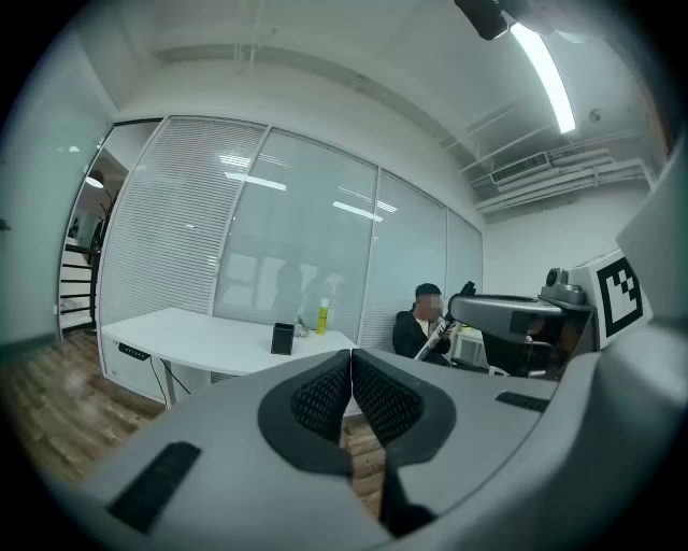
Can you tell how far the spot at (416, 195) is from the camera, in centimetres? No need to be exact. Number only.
166
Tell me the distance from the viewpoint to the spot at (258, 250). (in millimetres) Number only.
1023
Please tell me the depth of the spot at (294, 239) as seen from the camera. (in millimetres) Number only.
1122
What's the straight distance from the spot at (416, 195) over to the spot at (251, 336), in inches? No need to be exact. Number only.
79
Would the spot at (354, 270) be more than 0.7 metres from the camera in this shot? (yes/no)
yes
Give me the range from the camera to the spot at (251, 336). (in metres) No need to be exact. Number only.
0.74
